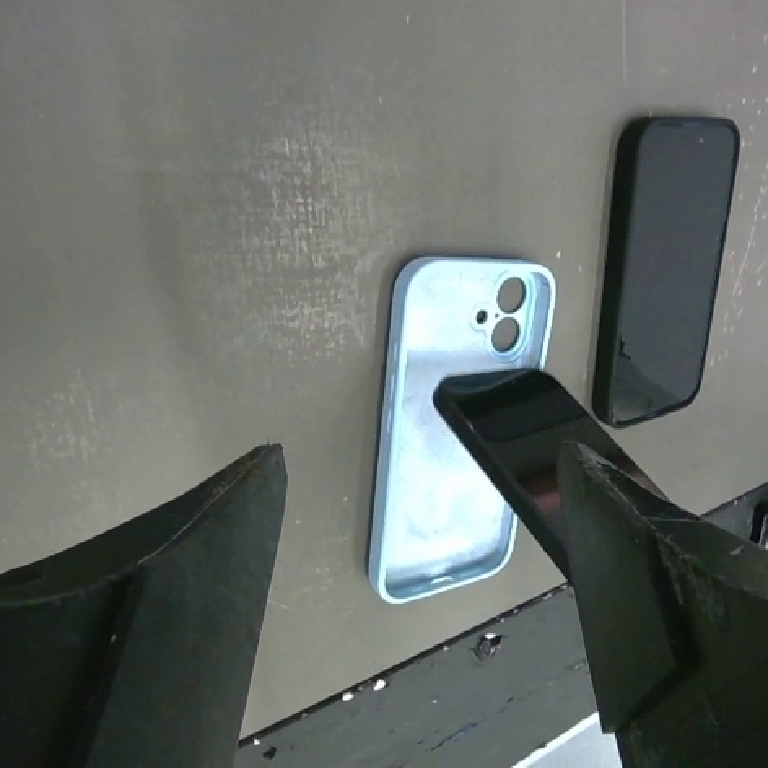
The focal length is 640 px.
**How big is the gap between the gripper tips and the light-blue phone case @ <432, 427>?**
Close to 12.2 cm.

